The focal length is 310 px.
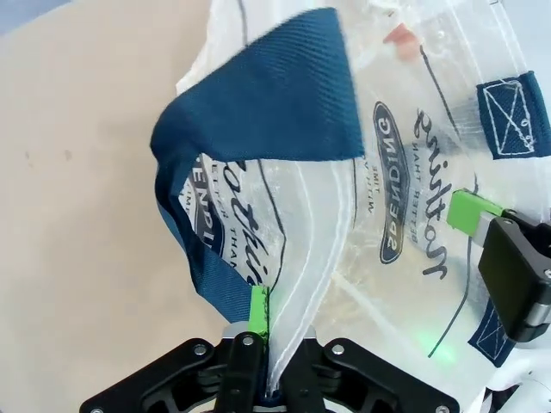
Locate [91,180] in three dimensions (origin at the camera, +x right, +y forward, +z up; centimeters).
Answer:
(-23.2, 32.9, 5.2)

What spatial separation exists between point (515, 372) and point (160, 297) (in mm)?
725

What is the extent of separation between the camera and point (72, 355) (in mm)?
357

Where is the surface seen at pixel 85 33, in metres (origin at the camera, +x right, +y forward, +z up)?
(-0.247, 0.284, 0.239)

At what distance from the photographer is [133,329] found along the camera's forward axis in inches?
15.00

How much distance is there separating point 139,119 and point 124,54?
0.088 meters

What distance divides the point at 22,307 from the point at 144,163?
0.916 ft

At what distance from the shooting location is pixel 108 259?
0.354m

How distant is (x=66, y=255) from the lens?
1.097 ft

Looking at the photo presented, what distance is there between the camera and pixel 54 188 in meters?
0.314

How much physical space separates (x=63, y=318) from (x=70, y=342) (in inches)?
1.54

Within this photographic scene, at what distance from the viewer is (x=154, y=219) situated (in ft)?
1.197

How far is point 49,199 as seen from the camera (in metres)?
0.314

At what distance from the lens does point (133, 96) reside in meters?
0.325

